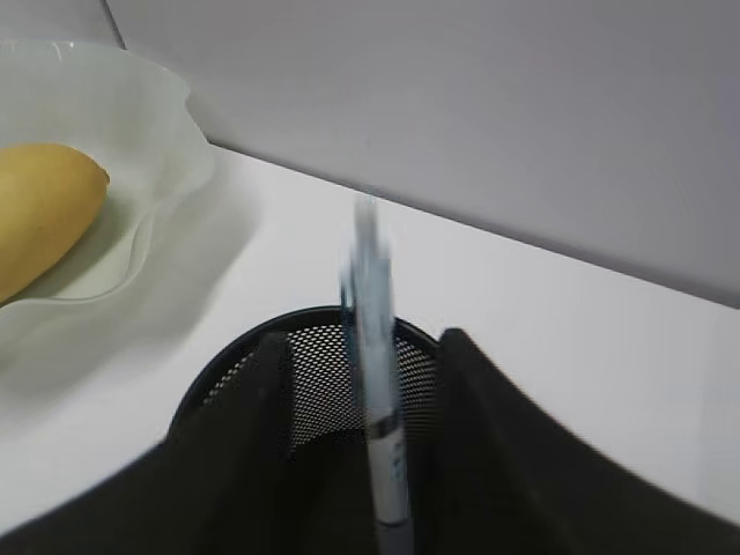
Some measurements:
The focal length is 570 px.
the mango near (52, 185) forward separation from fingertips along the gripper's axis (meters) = 0.171
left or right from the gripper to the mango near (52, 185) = left
